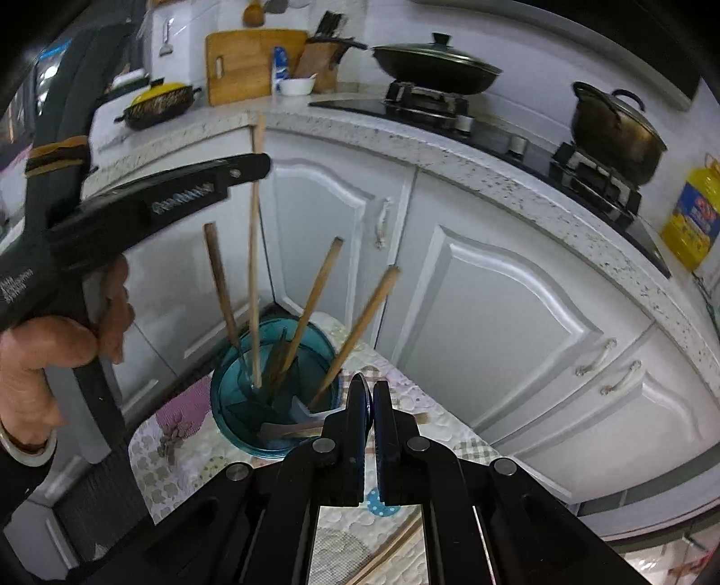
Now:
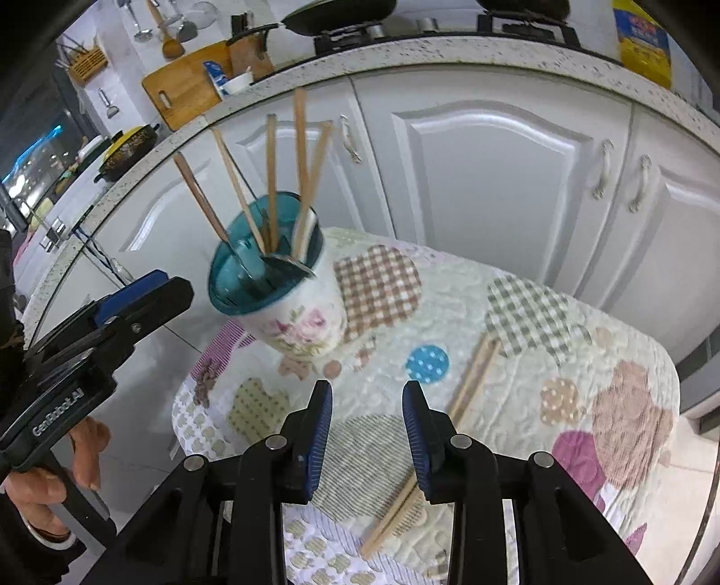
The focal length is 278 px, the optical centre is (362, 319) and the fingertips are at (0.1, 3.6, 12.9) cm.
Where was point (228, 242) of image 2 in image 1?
[238, 347]
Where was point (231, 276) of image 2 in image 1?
[233, 381]
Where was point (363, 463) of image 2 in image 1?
[315, 562]
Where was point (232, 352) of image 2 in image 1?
[206, 419]
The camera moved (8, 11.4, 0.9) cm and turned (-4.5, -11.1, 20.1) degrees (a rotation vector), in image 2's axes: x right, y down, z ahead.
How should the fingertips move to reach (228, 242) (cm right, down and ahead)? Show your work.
Match in image 1: (238, 347)
Lens distortion: too large to triangulate
Estimated depth ~ 24.6 cm
Right of the camera ~ -13.3 cm
Down from the camera ~ -7.6 cm
Offset = (right, down, depth) - fingertips = (-13.3, -7.6, 24.6) - (0.1, 3.6, 12.9) = (-13.4, -11.2, 11.7) cm
Would closing now pinch that exact spot? no
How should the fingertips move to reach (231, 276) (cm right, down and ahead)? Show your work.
Match in image 1: (233, 381)
Lens distortion: too large to triangulate
Estimated depth ~ 25.5 cm
Right of the camera ~ -13.1 cm
Down from the camera ~ -4.3 cm
Offset = (right, down, depth) - fingertips = (-13.1, -4.3, 25.5) - (0.1, 3.6, 12.9) = (-13.2, -7.9, 12.6) cm
Would closing now pinch that exact spot? no
